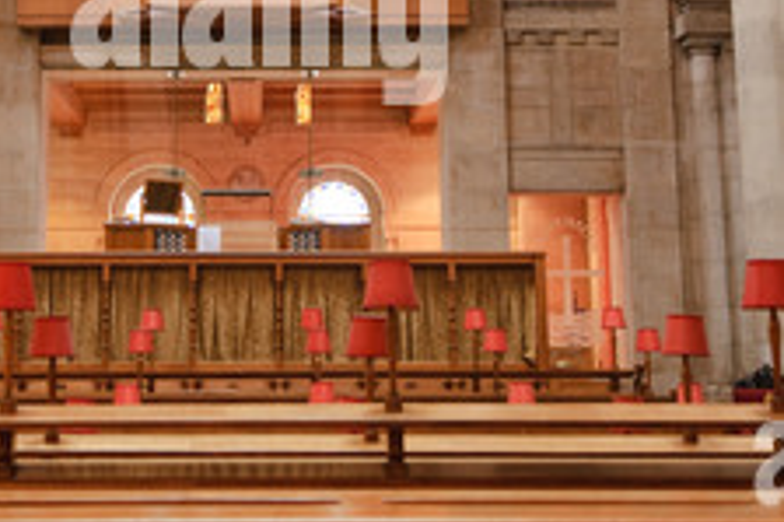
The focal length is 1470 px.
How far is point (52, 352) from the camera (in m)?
6.188
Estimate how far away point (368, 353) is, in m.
5.980
